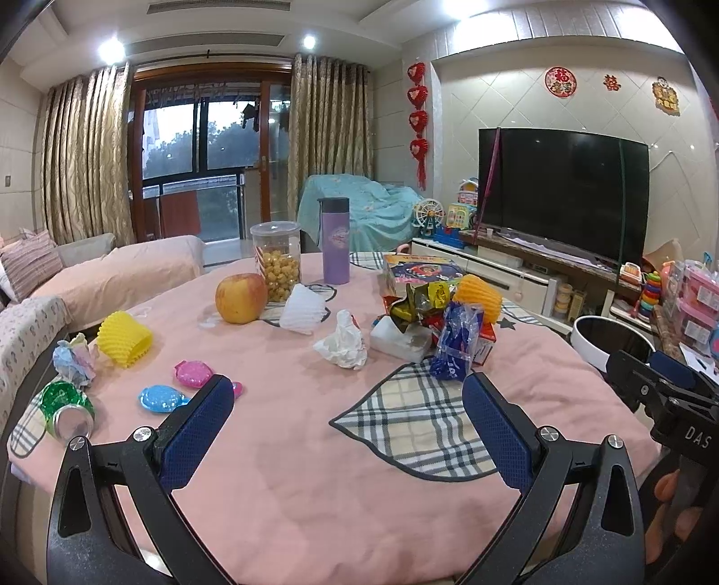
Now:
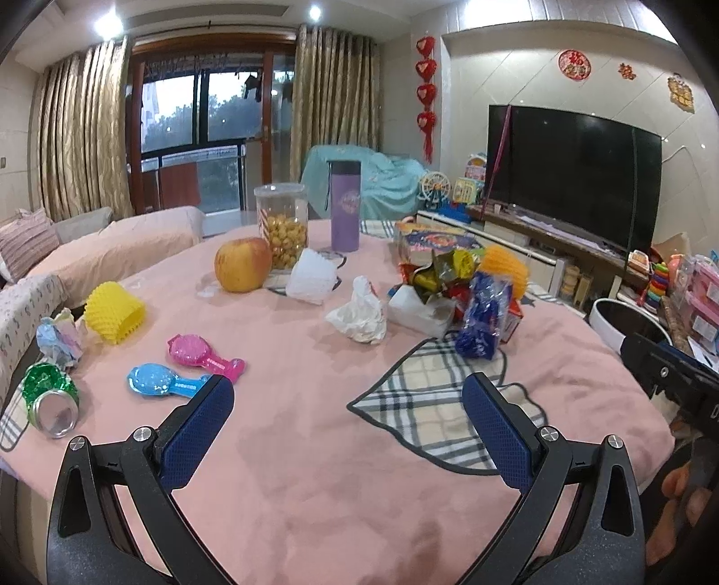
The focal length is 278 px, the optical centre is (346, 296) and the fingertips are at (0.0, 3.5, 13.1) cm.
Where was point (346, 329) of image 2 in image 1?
[331, 356]
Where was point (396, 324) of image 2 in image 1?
[377, 351]
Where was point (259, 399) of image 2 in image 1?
[254, 417]
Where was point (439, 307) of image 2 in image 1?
[416, 335]
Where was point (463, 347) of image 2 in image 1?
[437, 370]
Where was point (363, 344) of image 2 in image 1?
[346, 369]
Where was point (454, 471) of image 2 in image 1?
[422, 478]
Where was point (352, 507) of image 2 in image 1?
[332, 512]
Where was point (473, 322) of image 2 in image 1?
[445, 348]
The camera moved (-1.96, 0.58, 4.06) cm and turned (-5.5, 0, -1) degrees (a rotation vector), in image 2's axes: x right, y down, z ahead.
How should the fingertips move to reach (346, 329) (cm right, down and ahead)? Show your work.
Match in image 1: (331, 356)
Lens distortion: small
With the camera's turn undone = (331, 356) rotated by (5.5, 0, 1) degrees = (330, 328)
Disparity in x = 330 − 346 = -16 px
Pixels from centre = 330 − 346 = -16 px
Depth = (focal length × move right − pixels from centre × move ahead) ÷ disparity = (278 × (-1.96) − (-16) × 4.06) ÷ (-16) = (-544.88 − (-64.96)) ÷ (-16) = -479.92 ÷ (-16) = 30.0 cm
Right of the camera = (x − centre x) × depth ÷ focal length = (346 − 346) × 30.0 ÷ 278 = 0.0 cm
Down from the camera = (y − centre y) × depth ÷ focal length = (329 − 296) × 30.0 ÷ 278 = 3.6 cm
Offset = (right, down, depth) − fingertips = (0.0, 3.6, 30.0) − (0.0, 3.5, 13.1) = (0.0, 0.1, 16.9) cm
Between the fingers? no
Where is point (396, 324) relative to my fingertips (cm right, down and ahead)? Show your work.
Match in image 1: (377, 351)
Lens distortion: small
With the camera's turn undone = (377, 351) rotated by (5.5, 0, 1) degrees = (376, 324)
Disparity in x = 376 − 396 = -20 px
Pixels from centre = 376 − 346 = 30 px
Depth = (focal length × move right − pixels from centre × move ahead) ÷ disparity = (278 × (-1.96) − 30 × 4.06) ÷ (-20) = (-544.88 − 121.8) ÷ (-20) = -666.68 ÷ (-20) = 33.3 cm
Right of the camera = (x − centre x) × depth ÷ focal length = (396 − 346) × 33.3 ÷ 278 = 6.0 cm
Down from the camera = (y − centre y) × depth ÷ focal length = (324 − 296) × 33.3 ÷ 278 = 3.4 cm
Offset = (right, down, depth) − fingertips = (6.0, 3.4, 33.3) − (0.0, 3.5, 13.1) = (6.0, -0.1, 20.2) cm
Between the fingers? no
